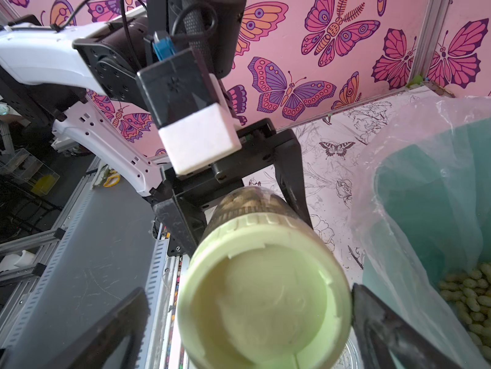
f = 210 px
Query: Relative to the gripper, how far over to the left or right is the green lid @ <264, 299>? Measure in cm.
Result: 0.7 right
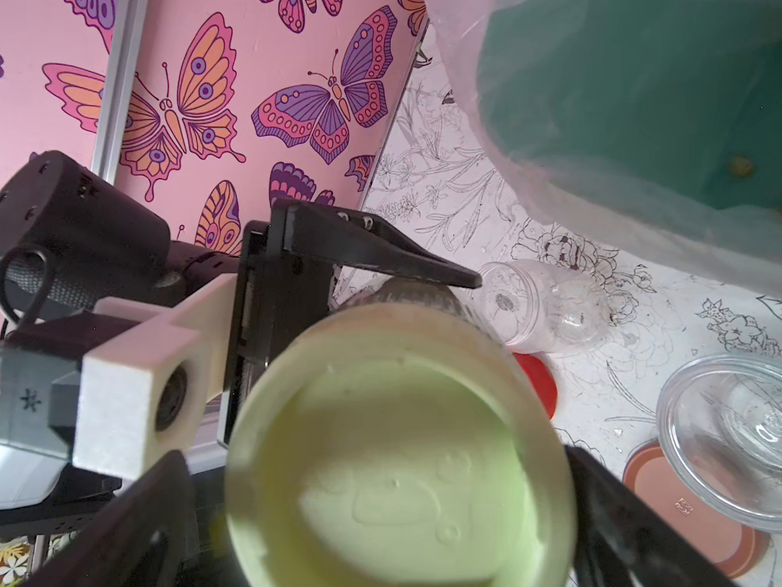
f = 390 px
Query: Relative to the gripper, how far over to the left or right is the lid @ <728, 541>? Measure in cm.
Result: 24.2 right
